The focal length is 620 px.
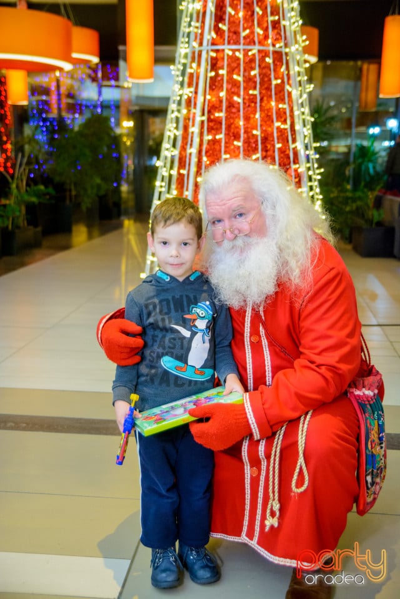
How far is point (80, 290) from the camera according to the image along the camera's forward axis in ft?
20.7

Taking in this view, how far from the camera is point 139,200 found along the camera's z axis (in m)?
15.3

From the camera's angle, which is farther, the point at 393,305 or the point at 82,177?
the point at 82,177

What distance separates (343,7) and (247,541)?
11.1 metres

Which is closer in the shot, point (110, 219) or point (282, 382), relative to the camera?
point (282, 382)

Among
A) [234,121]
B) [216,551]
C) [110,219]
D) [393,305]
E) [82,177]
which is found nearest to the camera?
[216,551]

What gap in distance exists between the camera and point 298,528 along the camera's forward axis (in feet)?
5.71

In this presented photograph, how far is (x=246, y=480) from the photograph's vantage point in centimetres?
190

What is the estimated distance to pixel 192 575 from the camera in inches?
75.3

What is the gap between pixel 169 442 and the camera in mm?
1926

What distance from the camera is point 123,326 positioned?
6.20 feet

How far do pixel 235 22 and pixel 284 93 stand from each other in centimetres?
48

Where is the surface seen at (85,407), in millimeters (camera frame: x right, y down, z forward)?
(-612, 579, 3287)

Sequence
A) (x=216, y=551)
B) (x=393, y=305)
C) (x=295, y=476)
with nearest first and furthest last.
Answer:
(x=295, y=476) < (x=216, y=551) < (x=393, y=305)

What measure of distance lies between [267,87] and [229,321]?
6.66 feet

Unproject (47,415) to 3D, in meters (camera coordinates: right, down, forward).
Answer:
(-0.79, 0.60, 3.19)

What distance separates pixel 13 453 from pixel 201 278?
1.36 m

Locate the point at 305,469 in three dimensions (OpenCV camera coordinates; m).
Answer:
(0.29, 0.47, 1.72)

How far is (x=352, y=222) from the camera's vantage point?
970 cm

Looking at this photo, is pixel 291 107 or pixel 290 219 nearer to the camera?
pixel 290 219

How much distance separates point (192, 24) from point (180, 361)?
2501 mm

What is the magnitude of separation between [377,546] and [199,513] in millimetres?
660

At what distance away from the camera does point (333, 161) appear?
13.4 meters
